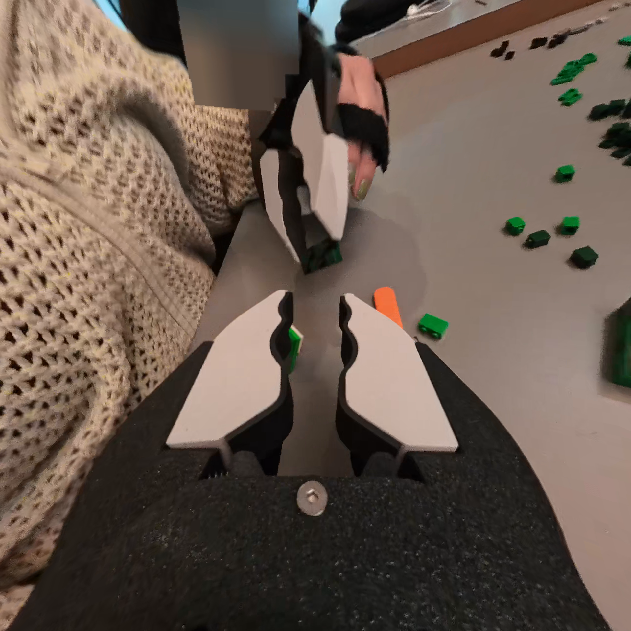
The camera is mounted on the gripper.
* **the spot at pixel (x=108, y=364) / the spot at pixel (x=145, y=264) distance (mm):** 83
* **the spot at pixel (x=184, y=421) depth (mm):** 67
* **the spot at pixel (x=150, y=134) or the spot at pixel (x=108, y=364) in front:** spot at pixel (x=108, y=364)
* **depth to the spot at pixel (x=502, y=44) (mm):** 350
